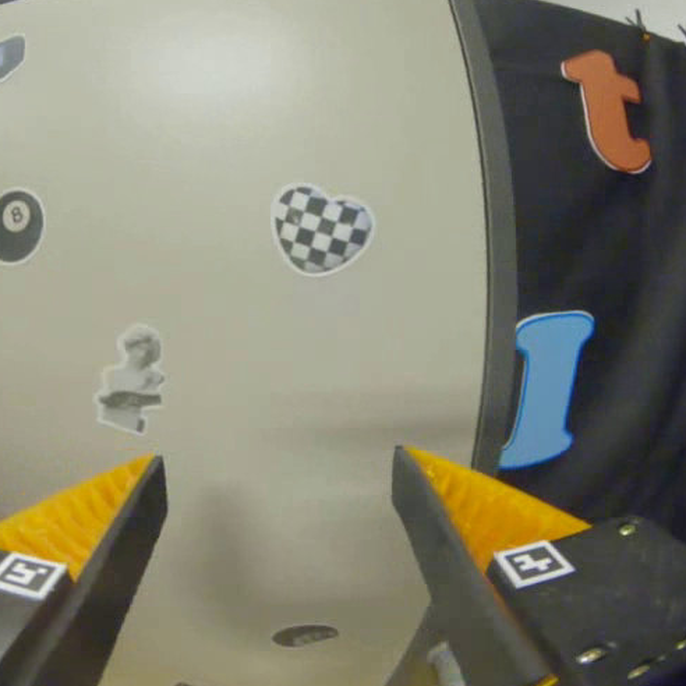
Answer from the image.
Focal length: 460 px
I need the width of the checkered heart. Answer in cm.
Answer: Approx. 4.6 cm
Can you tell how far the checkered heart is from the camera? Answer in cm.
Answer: Approx. 22.0 cm
